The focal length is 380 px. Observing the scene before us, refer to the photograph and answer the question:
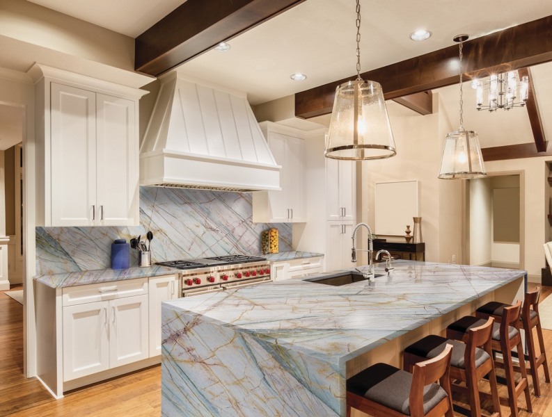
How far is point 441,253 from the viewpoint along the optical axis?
7.39m

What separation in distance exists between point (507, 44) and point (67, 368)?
172 inches

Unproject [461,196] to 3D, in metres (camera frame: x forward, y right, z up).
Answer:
(8.44, 4.10, 0.27)

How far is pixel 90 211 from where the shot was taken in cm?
326

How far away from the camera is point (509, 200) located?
10805 mm

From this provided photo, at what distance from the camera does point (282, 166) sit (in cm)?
505

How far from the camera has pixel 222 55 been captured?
352cm

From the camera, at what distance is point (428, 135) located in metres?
7.39

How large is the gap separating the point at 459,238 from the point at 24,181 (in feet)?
26.0

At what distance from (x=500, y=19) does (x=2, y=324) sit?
246 inches

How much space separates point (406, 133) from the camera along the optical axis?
25.3 feet

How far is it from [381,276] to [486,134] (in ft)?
22.1

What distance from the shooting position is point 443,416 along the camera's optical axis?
1.75m

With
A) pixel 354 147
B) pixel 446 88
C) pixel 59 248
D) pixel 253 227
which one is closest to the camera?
pixel 354 147

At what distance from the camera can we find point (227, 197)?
186 inches

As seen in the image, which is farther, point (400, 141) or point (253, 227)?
point (400, 141)

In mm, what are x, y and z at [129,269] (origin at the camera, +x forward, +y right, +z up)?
(3588, -1383, -574)

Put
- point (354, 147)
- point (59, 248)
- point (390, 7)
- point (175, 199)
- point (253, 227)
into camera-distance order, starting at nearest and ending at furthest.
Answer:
point (354, 147), point (390, 7), point (59, 248), point (175, 199), point (253, 227)

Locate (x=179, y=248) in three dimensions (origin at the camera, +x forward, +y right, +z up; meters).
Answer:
(4.21, -1.07, -0.44)

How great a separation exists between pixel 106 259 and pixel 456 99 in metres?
6.87

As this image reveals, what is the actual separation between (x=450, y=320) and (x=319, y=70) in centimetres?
263

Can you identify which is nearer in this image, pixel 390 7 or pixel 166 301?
pixel 166 301

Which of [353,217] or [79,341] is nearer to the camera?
[79,341]
